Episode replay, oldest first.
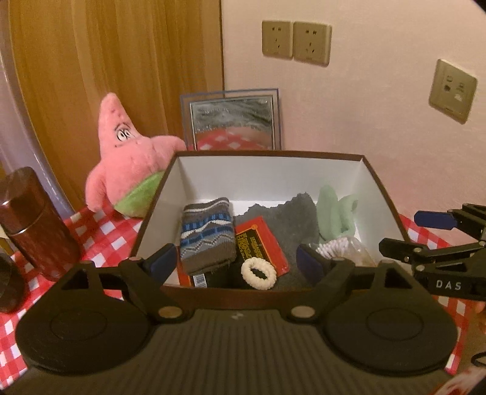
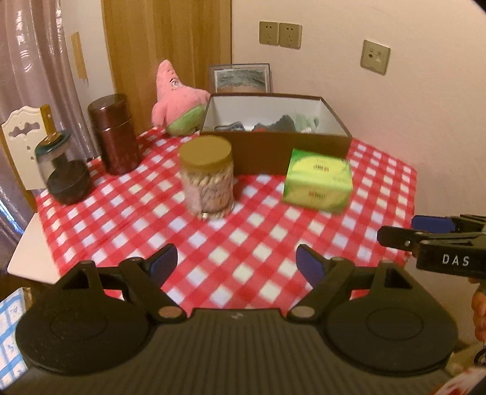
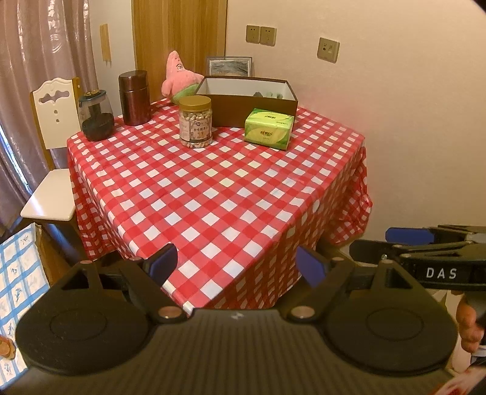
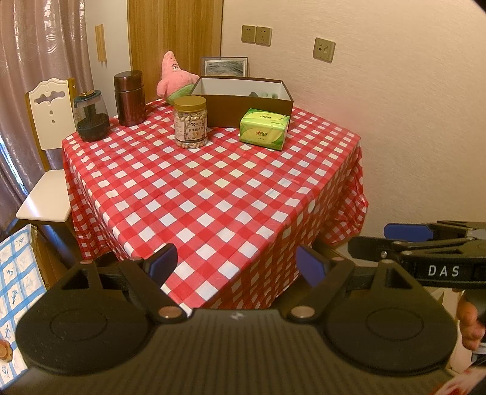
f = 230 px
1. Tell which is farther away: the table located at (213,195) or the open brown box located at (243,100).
the open brown box
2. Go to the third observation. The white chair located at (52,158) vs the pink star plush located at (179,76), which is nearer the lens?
the pink star plush
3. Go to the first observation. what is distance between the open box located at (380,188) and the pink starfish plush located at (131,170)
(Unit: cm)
41.2 centimeters
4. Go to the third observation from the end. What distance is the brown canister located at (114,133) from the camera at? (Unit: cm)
47.4 centimeters
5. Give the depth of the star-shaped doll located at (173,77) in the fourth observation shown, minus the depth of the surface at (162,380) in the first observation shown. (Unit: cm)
77.5 centimeters
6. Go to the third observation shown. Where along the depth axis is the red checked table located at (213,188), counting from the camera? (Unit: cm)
53.1 centimeters
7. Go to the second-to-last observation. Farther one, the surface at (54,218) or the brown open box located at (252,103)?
the surface at (54,218)
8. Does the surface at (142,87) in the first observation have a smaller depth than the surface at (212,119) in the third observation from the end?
yep
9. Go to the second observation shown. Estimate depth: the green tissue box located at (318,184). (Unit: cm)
40.5 centimeters
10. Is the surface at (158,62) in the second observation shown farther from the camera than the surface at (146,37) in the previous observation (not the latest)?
nope
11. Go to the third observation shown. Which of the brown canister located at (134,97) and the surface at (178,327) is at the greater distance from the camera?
the brown canister located at (134,97)
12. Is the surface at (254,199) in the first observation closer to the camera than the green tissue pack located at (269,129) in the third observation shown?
yep
